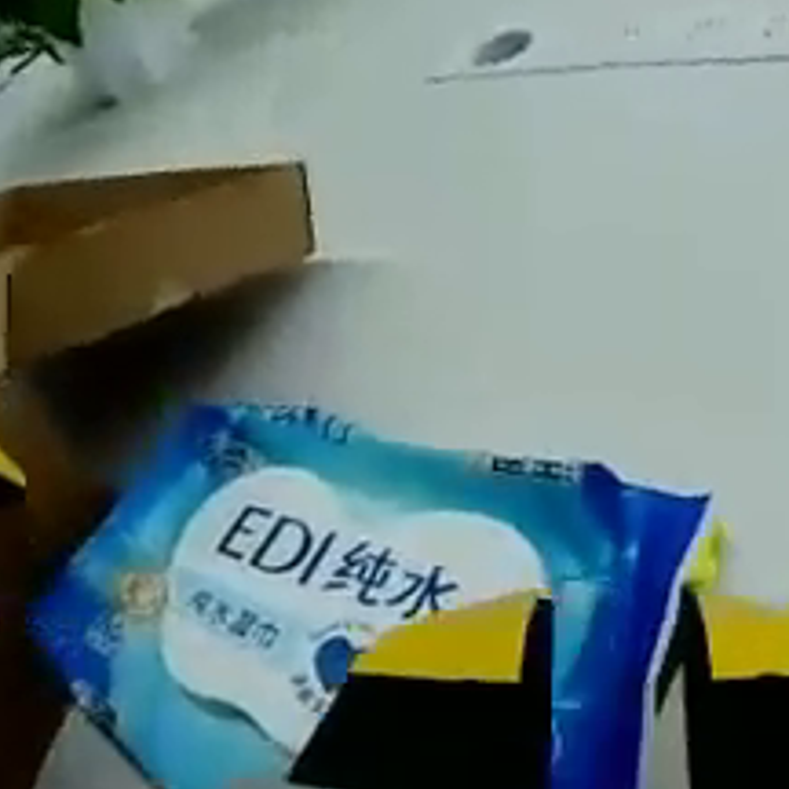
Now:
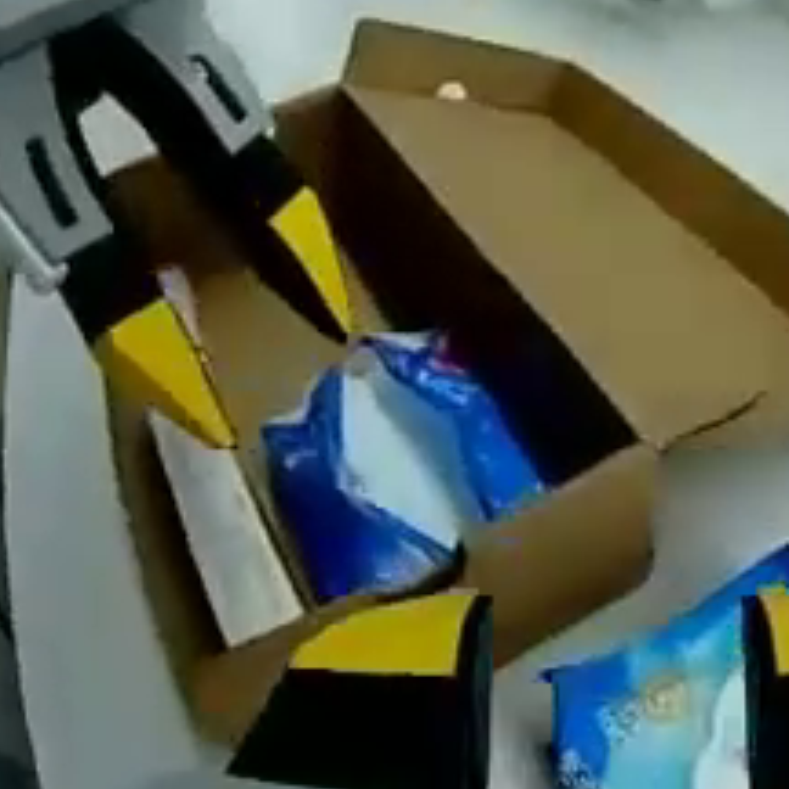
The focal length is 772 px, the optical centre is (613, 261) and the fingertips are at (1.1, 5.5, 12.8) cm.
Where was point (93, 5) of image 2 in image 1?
out of view
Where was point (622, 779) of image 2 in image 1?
[123, 685]
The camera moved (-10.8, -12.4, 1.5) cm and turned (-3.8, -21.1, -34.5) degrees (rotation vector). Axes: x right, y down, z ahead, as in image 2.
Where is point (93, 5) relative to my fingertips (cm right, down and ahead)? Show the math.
Match in image 1: out of view, so can't triangulate
Depth ~ 16.3 cm
Right of the camera ~ -13.8 cm
Down from the camera ~ -6.8 cm
From the fingertips = (right, down, depth) - fingertips = (-13.8, -6.8, 16.3) - (1.1, 5.5, 12.8) = (-14.9, -12.3, 3.5) cm
Would closing now pinch that exact spot? no
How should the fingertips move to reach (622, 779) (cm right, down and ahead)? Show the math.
Match in image 1: (123, 685)
Lens distortion: too large to triangulate
Depth ~ 18.5 cm
Right of the camera ~ 0.3 cm
Down from the camera ~ 14.9 cm
From the fingertips = (right, down, depth) - fingertips = (0.3, 14.9, 18.5) - (1.1, 5.5, 12.8) = (-0.8, 9.4, 5.7) cm
Would closing now pinch that exact spot? no
